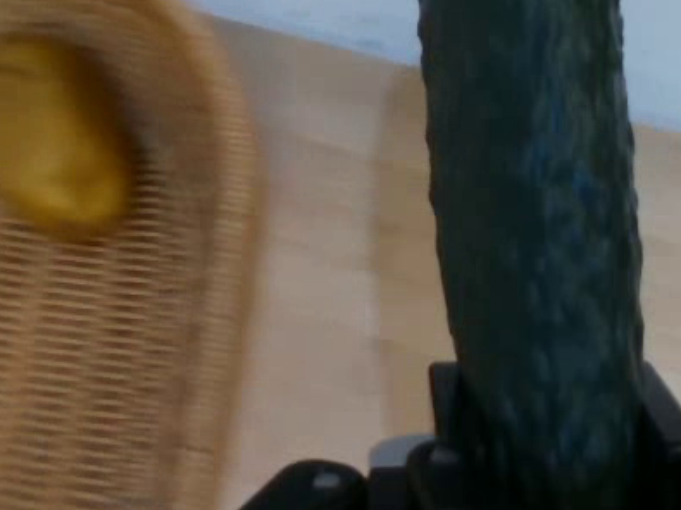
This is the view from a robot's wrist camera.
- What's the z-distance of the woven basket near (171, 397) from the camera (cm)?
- Depth: 41.9 cm.
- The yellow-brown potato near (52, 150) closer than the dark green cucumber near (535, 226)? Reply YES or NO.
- NO
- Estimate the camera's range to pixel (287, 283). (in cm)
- That's 42.9 cm.
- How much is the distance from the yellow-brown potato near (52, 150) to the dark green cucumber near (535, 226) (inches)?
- approx 11.7 in
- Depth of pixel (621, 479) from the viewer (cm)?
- Roughly 14.5 cm from the viewpoint.
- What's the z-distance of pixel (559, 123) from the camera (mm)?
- Roughly 143 mm from the viewpoint.
